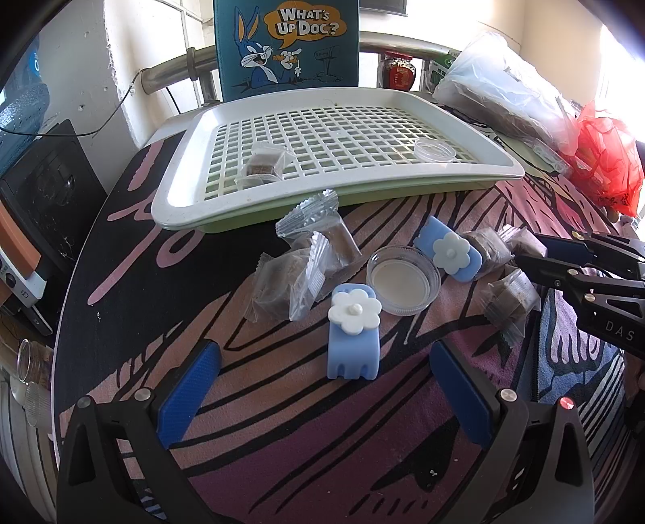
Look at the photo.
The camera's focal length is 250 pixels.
If the robot picked up the white slotted tray seen at (352,139) and set it down at the white flower knob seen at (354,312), would the object move farther from the camera or closer to the camera?
A. farther
B. closer
Answer:
B. closer
is a 4 centimetres opening between the fingers too small for the white flower knob?
A. Yes
B. No
Answer:
B. No
Relative to the camera, is the red-lidded jar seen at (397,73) closer or farther than the white slotted tray seen at (352,139)?
A. closer
B. farther
Answer:
B. farther
In the image, should the white flower knob move up or down to reach the red-lidded jar?
A. down
B. up
Answer:
B. up
To head to the white flower knob, should the white slotted tray seen at (352,139) move down or up in the image?
A. up
B. down
Answer:
B. down
